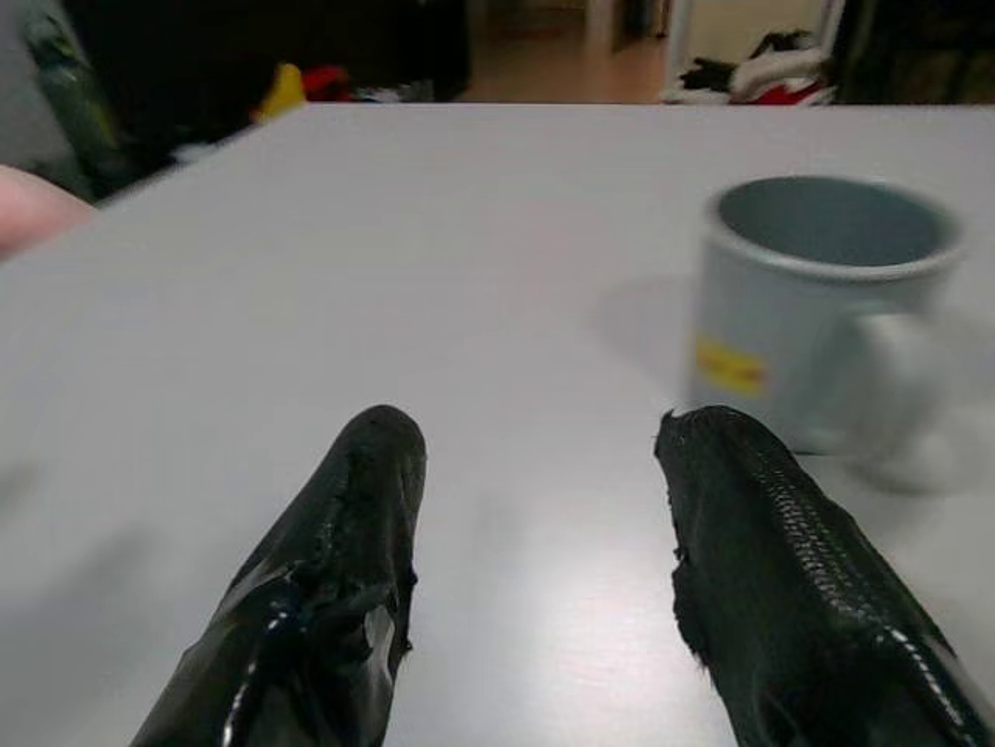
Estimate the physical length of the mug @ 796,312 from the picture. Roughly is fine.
10 cm, roughly.
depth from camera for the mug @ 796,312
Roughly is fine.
Close to 19 cm.
